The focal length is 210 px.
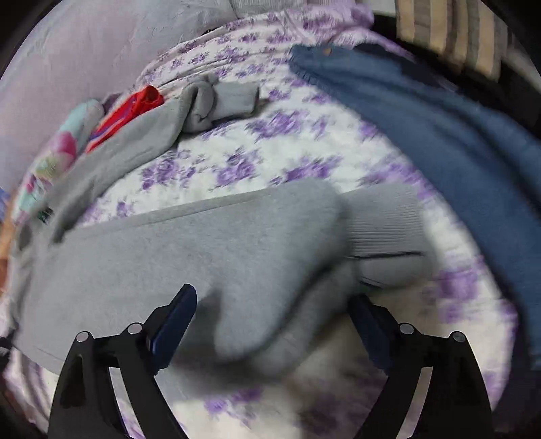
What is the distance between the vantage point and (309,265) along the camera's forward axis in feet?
0.38

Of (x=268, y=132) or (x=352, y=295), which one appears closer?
(x=352, y=295)

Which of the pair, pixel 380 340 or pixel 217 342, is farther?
pixel 217 342

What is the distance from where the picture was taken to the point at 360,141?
0.19 metres

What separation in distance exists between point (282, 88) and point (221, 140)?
159 millimetres

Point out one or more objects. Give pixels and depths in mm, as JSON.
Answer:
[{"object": "ribbed cuff", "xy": [388, 230], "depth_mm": 123}]

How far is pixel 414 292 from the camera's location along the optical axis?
4.40 inches

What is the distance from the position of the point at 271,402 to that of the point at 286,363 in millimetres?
29

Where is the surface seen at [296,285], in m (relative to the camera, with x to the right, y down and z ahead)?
(0.014, 0.031, 0.114)

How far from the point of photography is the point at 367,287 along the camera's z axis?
12.0 centimetres

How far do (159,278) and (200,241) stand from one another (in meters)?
0.04

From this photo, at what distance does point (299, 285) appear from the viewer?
11.5cm

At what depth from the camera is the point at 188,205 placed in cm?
17.8

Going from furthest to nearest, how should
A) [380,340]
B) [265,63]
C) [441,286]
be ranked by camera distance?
[265,63]
[441,286]
[380,340]

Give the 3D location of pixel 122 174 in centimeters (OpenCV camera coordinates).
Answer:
(-23.0, -8.6, 25.3)

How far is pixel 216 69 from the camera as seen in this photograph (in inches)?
15.85

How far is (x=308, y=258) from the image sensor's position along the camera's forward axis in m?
0.12

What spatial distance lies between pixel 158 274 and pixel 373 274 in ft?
0.51
